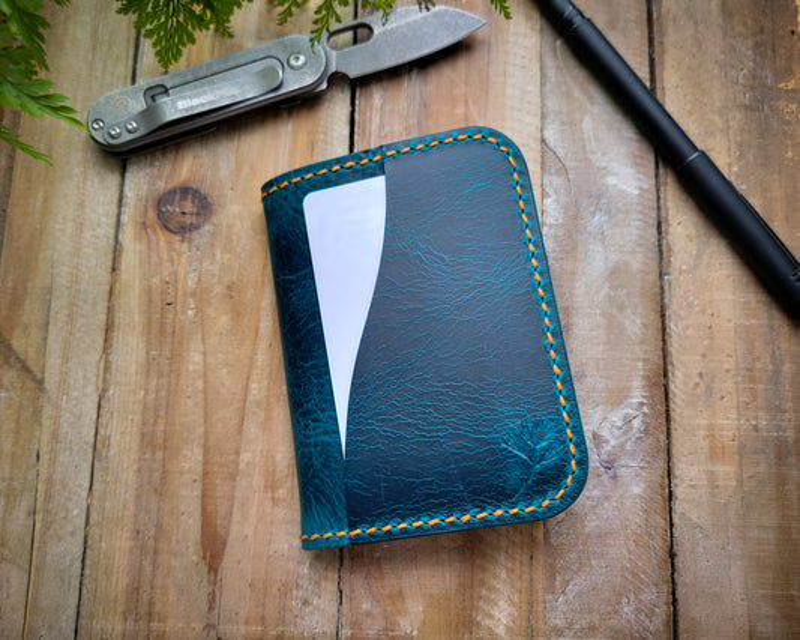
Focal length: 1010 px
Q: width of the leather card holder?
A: 7.2 cm
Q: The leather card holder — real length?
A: 10.2 cm
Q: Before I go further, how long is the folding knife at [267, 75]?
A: 11.5 cm
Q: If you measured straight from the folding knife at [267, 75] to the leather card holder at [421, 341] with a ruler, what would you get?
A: 8.9 cm
